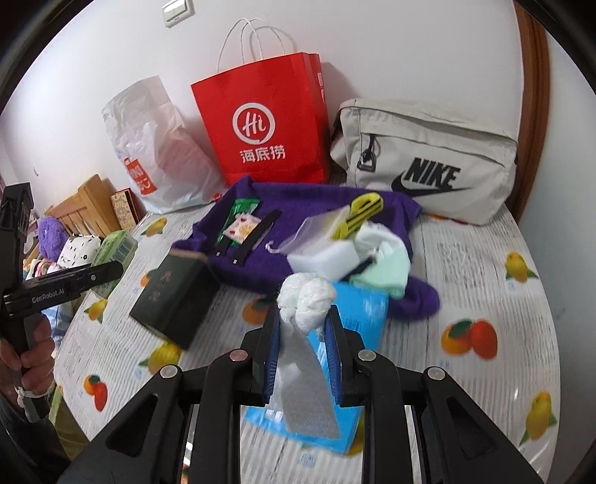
Question: Where along the depth axis is the spot at pixel x=121, y=244, counting from the camera?
A) 5.0 inches
B) 3.5 inches
C) 7.1 inches
Answer: C) 7.1 inches

Question: When you look at this photo, can you tell me which of the two, the spot at pixel x=228, y=212 or the spot at pixel x=146, y=370, is positioned farther away from the camera that took it?
A) the spot at pixel x=228, y=212
B) the spot at pixel x=146, y=370
Answer: A) the spot at pixel x=228, y=212

Question: Between the spot at pixel x=228, y=212 and the spot at pixel x=152, y=329, how far is it?
A) 6.0 inches
B) 10.6 inches
Answer: B) 10.6 inches

Question: the camera and the spot at pixel x=386, y=244 less than 30 inches apart?
A) Yes
B) No
Answer: A) Yes

Question: What's farther from the viewpoint: the spot at pixel x=357, y=304 or the spot at pixel x=341, y=159?
A) the spot at pixel x=341, y=159
B) the spot at pixel x=357, y=304
Answer: A) the spot at pixel x=341, y=159

Question: Need depth of the spot at pixel x=152, y=329 from the camera.
A) 37.5 inches
B) 78.3 inches
C) 8.6 inches
D) 17.9 inches
Answer: C) 8.6 inches

